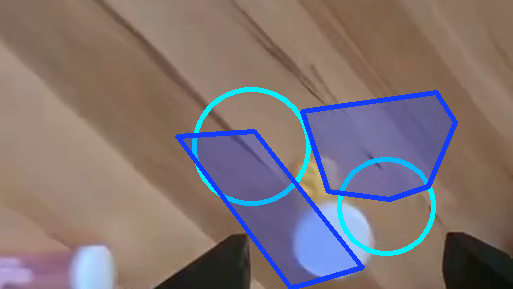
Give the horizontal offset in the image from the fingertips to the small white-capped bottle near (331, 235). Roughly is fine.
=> Left: 3 mm.
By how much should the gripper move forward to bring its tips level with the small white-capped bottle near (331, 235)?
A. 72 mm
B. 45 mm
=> B.
